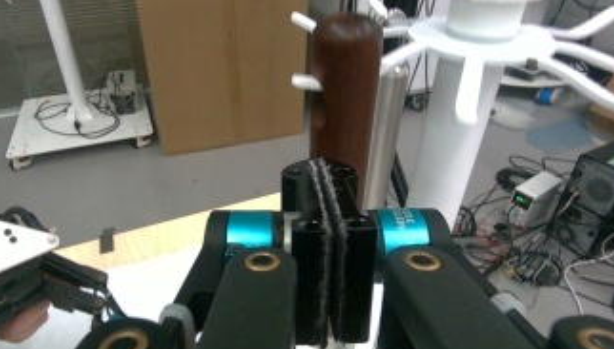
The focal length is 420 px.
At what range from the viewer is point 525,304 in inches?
55.06

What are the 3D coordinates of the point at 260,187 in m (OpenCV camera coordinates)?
(-0.209, 0.060, 1.820)

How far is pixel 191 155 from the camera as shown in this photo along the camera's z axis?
2.00 metres

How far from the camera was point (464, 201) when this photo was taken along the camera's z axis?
6.046 feet

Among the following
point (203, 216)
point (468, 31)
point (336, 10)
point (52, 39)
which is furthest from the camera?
point (336, 10)

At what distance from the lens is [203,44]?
177.3cm

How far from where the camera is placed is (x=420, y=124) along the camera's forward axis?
95.12 inches

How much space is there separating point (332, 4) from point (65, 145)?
1.49 m

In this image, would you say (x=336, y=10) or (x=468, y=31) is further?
(x=336, y=10)

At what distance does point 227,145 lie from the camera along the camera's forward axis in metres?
2.08

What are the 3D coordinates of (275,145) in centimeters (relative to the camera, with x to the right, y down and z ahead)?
(-16.3, -14.4, 210.0)

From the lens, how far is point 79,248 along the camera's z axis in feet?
2.06

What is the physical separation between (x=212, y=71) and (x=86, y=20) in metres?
0.90

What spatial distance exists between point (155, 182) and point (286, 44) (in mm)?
873

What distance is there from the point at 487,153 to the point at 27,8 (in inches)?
98.45

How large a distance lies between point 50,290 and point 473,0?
1.154 ft

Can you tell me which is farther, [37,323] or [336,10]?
[336,10]

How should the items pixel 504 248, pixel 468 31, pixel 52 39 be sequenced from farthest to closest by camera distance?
pixel 52 39
pixel 504 248
pixel 468 31

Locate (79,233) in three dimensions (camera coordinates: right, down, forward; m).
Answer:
(-0.881, 0.229, 1.529)

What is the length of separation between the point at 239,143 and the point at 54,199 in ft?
2.90

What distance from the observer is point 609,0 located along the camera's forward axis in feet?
9.11

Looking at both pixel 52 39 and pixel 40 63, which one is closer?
pixel 52 39

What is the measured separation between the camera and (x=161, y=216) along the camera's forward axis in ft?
5.35
